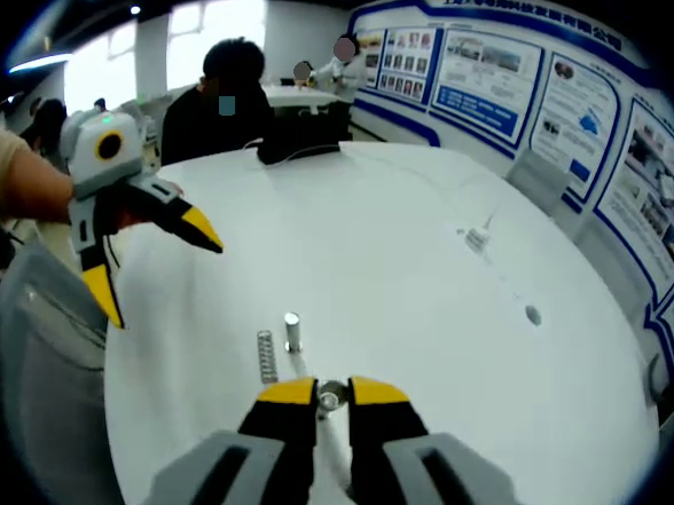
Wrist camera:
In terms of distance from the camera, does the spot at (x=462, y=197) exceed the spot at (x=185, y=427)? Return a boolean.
true
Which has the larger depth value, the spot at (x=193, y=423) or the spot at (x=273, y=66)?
spot at (x=273, y=66)
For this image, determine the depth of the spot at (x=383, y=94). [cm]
294.9
